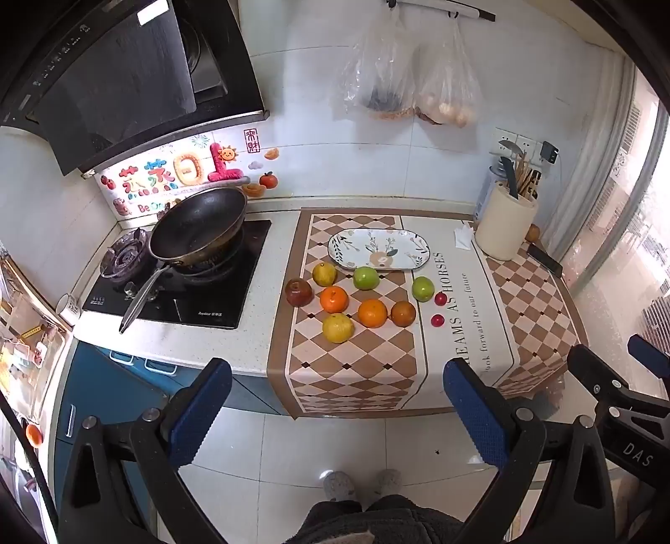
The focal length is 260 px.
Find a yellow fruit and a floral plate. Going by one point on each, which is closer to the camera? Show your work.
Yellow fruit: pixel (338, 327), depth: about 50.3 cm
Floral plate: pixel (377, 248), depth: about 70.3 cm
Comparison: 50.3 < 70.3
Answer: yellow fruit
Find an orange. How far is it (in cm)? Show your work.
Pixel: (333, 297)
Edge pixels: (320, 302), (348, 297)
Apparent size = sqrt((348 - 320)^2 + (302 - 297)^2) = 28 px
True size: about 6.3 cm
Depth = focal length * true size / apparent size = 260 * 6.3 / 28 = 58.5 cm
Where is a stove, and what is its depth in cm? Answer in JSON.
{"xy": [208, 293], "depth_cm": 62.5}
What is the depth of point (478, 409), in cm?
7.8
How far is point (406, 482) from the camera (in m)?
0.890
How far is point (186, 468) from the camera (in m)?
0.899
